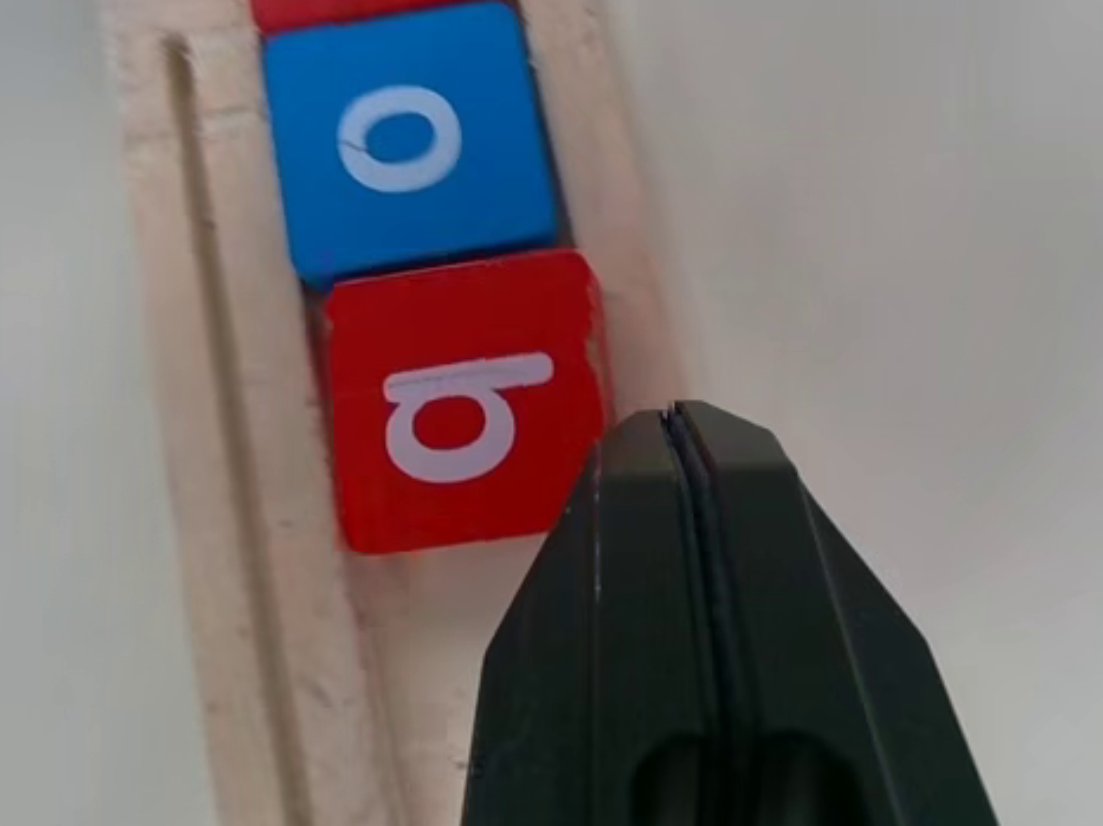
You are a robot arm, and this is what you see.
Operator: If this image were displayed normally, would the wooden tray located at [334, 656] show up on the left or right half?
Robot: Left.
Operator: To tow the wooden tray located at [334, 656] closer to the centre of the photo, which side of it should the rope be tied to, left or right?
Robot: Right.
